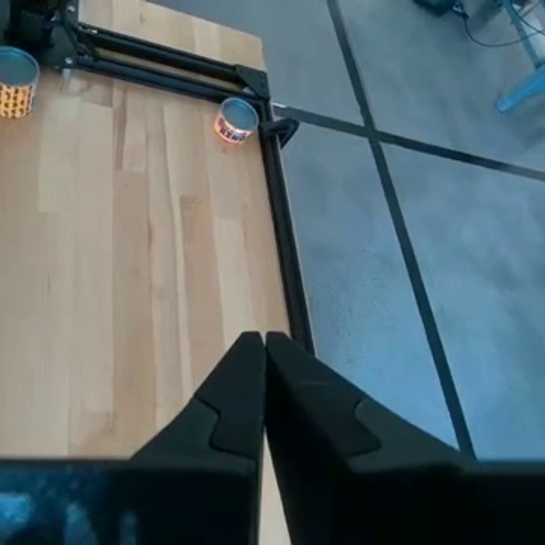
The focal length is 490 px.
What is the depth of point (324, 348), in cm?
174.0
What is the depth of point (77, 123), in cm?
67.4
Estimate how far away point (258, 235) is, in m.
0.715
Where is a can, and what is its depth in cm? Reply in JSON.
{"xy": [11, 62], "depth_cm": 60.2}
